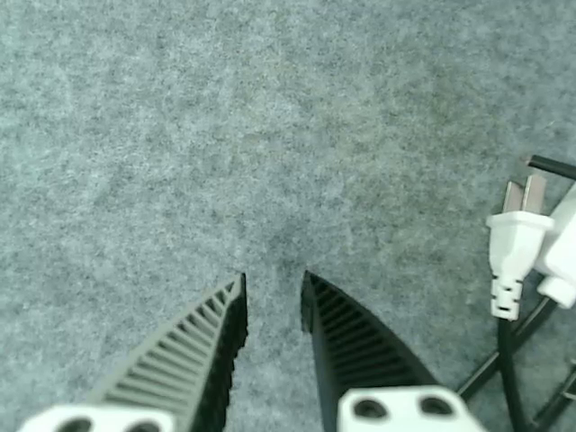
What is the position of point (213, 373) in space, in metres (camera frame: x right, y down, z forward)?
(-0.014, 0.035, 0.090)

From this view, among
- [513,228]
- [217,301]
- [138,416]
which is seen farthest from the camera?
[513,228]

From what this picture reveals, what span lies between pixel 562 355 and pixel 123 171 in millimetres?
173

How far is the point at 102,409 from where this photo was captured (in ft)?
0.24

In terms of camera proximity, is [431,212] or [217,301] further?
[431,212]

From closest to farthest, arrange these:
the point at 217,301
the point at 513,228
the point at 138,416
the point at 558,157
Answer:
the point at 138,416 < the point at 217,301 < the point at 513,228 < the point at 558,157

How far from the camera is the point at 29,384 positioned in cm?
14.5

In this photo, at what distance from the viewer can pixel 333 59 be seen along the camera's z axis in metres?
0.16

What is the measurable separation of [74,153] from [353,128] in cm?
10.5

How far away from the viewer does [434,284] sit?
149 millimetres

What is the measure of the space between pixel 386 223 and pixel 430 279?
0.083ft

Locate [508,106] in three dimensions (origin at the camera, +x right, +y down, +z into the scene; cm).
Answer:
(8.7, -4.0, 15.7)

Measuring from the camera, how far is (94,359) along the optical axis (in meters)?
0.15

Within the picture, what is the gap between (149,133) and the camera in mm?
154

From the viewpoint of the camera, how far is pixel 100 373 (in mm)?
146

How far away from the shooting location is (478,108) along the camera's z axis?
15.7cm

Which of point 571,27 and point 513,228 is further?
point 571,27

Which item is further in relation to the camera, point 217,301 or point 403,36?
point 403,36

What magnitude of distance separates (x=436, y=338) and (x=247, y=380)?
6.9 cm

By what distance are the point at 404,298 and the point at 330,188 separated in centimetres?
4.8

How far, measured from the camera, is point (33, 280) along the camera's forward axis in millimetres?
148

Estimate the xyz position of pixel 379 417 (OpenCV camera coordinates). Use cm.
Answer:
(1.8, 3.7, 7.3)

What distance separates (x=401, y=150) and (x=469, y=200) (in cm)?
3.1
